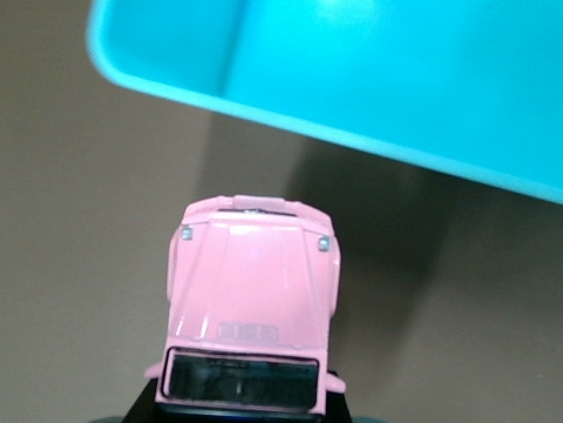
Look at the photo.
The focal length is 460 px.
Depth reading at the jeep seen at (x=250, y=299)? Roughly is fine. ~120 mm
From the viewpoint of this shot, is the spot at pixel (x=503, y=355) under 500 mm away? yes
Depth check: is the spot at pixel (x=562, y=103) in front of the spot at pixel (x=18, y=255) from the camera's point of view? yes
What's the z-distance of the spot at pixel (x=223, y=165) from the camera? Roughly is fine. ~228 mm
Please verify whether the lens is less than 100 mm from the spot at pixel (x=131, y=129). no
